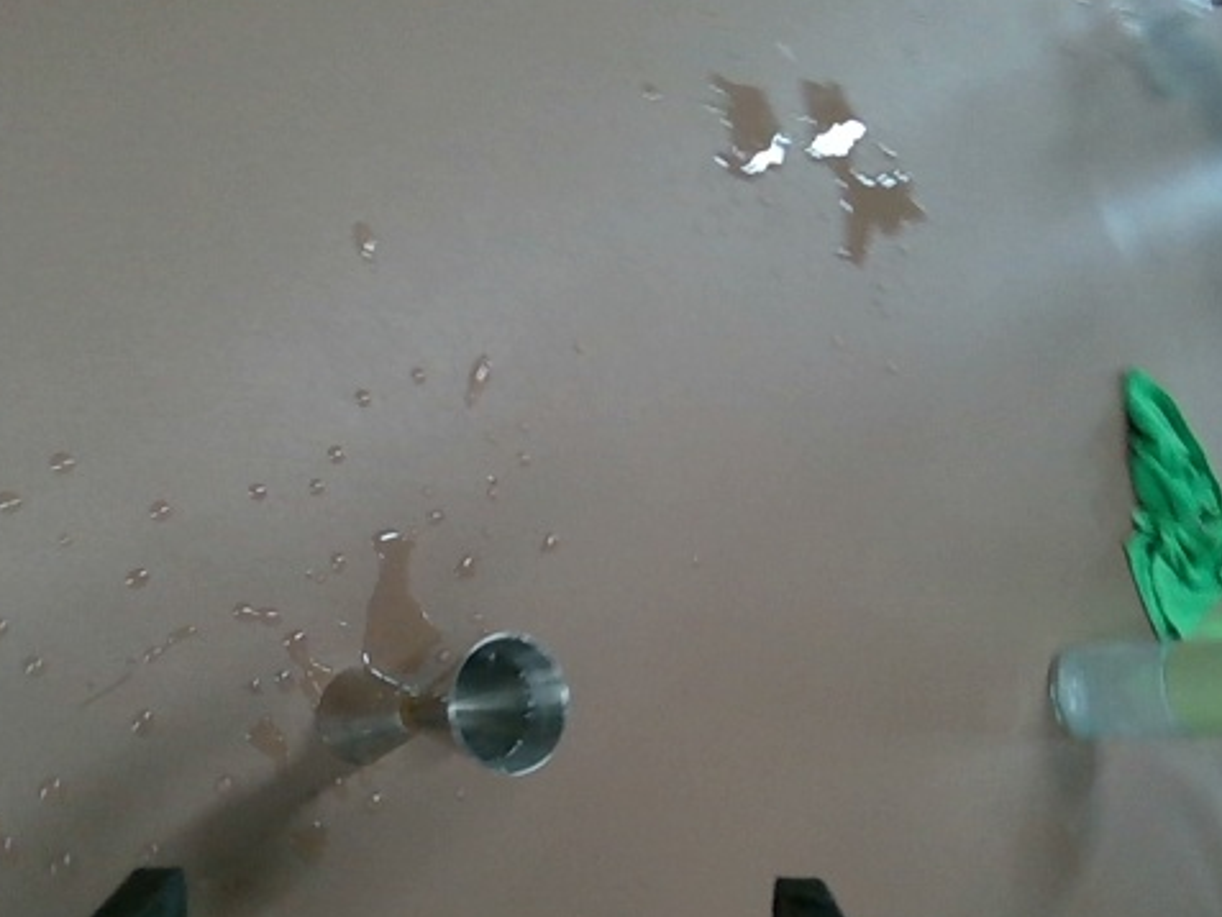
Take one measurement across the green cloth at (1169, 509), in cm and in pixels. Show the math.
True size: about 22.8 cm
Edges: (1124, 388), (1208, 611)
Size in the image = sqrt((1208 - 1124)^2 + (611 - 388)^2) = 238 px
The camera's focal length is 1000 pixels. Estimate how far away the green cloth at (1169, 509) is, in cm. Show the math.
Distance from the camera = focal length * true size / size in the image = 1000 * 22.8 / 238 = 95.8 cm
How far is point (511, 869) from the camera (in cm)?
46.3
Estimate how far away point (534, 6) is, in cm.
55.8
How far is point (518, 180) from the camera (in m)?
0.53
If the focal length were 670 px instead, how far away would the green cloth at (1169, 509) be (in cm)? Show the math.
Distance from the camera = focal length * true size / size in the image = 670 * 22.8 / 238 = 64.2 cm
